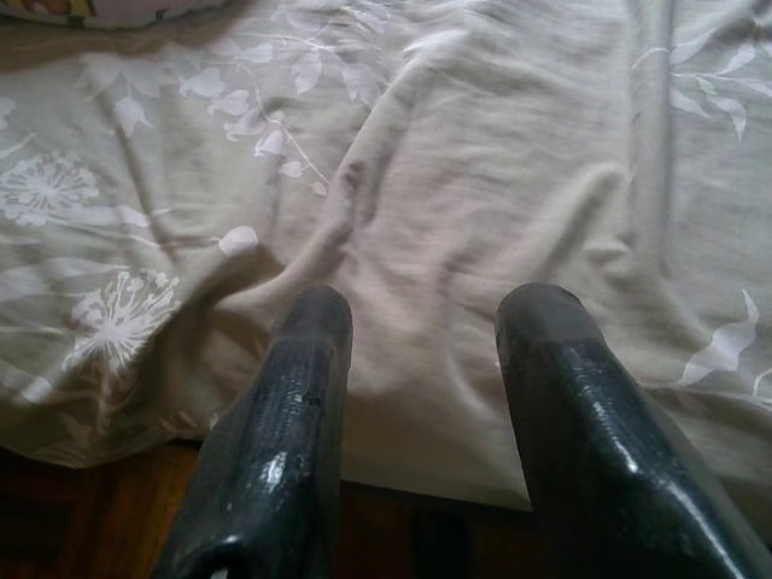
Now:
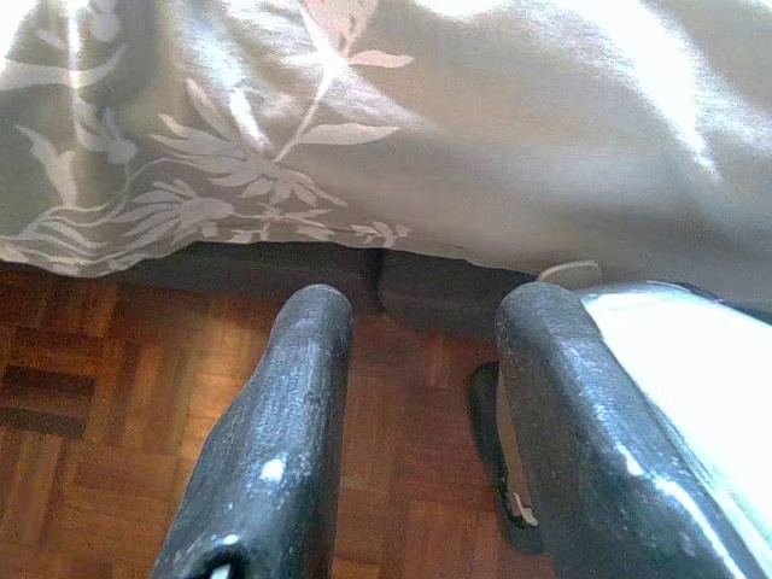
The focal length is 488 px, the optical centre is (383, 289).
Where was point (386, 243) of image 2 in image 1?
hidden
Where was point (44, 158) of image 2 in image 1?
[66, 426]
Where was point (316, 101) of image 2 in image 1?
hidden
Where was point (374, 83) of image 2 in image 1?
hidden
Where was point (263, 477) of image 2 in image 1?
on the gripper
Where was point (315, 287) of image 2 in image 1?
on the gripper
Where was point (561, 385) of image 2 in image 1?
on the gripper
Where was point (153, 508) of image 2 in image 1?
out of view
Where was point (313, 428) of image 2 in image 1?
on the gripper
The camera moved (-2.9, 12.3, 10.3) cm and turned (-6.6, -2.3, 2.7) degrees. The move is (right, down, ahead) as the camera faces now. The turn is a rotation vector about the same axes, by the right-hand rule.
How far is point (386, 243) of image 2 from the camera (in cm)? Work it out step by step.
In image 1: hidden, so can't triangulate
Depth by eye ≈ 31.3 cm
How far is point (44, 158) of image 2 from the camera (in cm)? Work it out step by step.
In image 1: (66, 426)
Lens distortion: small
With the camera's turn undone = (66, 426) rotated by (6.6, 2.3, -2.7) degrees = (106, 378)
Shift in y = 378 - 158 = 220 px
Pixels from centre = 378 - 289 = 89 px
Depth = (focal length · move down - pixels from centre · move ahead) / shift = (488 · 12.3 - 89 · 10.3) / 220 = (6002.4 - 916.7) / 220 = 5085.7 / 220 = 23.1 cm
